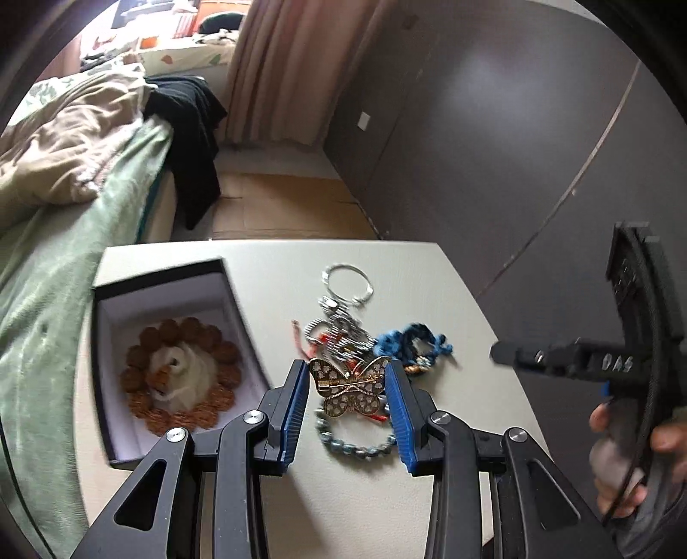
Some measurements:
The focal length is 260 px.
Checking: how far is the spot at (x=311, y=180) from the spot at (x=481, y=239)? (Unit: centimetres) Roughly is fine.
94

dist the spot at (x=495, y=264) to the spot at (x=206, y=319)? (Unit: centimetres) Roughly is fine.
69

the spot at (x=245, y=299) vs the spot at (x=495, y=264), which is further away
spot at (x=495, y=264)

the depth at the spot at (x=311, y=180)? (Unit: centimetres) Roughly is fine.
127

